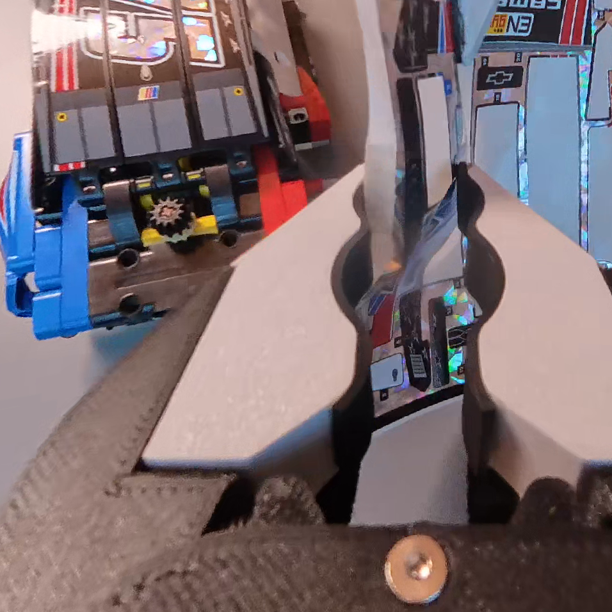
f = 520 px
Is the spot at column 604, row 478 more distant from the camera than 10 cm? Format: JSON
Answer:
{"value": false}
